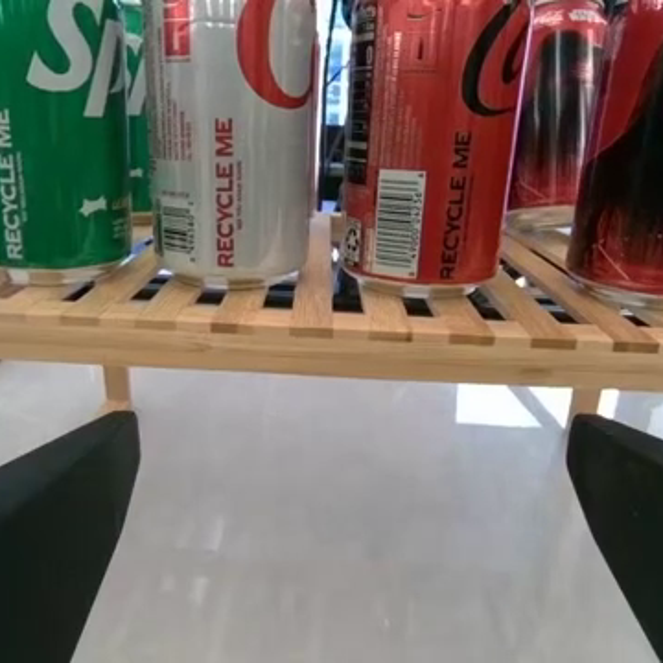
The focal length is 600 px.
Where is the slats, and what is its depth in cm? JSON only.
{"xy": [321, 323], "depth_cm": 20.9}
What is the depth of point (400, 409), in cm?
53.4
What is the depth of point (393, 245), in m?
0.229
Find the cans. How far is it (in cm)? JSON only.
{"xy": [236, 137], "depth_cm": 21.5}
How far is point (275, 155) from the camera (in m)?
0.223
